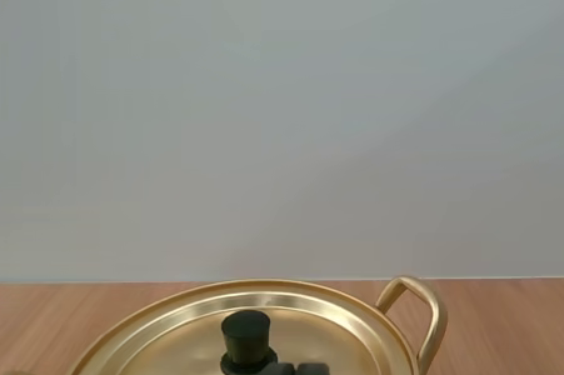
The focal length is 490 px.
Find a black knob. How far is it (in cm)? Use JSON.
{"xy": [245, 329], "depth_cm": 21.8}
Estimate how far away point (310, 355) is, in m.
0.260
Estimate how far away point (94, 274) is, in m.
0.431
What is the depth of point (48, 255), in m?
0.419
